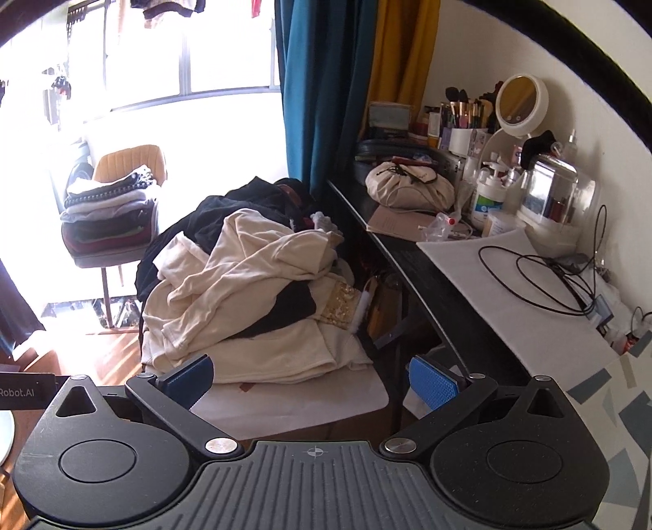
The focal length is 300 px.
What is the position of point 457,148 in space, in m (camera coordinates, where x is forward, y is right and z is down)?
(0.826, 0.459, -0.426)

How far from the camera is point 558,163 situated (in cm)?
51.7

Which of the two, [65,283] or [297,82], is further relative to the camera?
[65,283]

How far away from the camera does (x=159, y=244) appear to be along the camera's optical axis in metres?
0.833

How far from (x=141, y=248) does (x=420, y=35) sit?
53.44 inches

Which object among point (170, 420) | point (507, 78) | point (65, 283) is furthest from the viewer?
point (65, 283)

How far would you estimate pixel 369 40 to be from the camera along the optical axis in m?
0.719

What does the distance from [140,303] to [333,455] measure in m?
0.854

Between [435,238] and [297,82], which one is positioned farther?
[297,82]

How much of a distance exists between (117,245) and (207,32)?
6.585 ft

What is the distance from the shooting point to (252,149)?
2321mm

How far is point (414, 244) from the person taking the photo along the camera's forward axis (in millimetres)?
635

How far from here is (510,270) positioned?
48.6cm

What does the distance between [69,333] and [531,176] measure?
206.3 cm

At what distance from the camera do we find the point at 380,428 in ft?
3.002

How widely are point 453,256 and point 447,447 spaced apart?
0.513 m

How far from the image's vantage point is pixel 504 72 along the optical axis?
686 millimetres

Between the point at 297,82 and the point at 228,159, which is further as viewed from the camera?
the point at 228,159

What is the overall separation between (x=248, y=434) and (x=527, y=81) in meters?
1.123

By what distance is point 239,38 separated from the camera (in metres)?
1.854

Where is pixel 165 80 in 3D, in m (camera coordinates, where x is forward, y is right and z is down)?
(1.942, -1.246, -1.705)

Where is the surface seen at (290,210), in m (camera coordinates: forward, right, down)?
(0.862, -0.063, -0.206)

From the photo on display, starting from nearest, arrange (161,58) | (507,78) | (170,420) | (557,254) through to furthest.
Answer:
(170,420)
(557,254)
(507,78)
(161,58)
